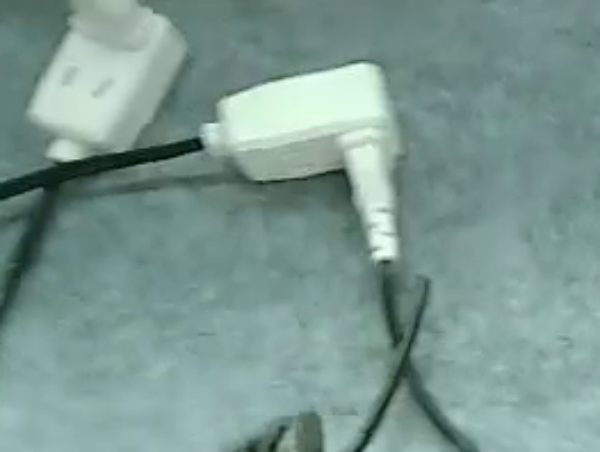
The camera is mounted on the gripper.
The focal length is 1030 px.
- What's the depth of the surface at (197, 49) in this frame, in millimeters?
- About 348 mm
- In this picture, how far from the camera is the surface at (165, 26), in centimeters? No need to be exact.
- About 33 cm
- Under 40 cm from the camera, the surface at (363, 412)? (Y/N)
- Y
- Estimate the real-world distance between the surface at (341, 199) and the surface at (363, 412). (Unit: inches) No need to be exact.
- About 3 in
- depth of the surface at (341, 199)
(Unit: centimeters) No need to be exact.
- About 32 cm
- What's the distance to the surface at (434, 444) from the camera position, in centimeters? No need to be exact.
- About 28 cm
